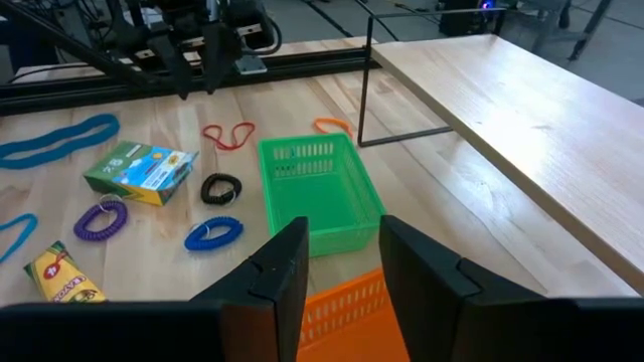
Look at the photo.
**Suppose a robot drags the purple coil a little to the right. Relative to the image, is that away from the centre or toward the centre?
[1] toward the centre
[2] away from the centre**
1

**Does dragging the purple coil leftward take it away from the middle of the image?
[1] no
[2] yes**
2

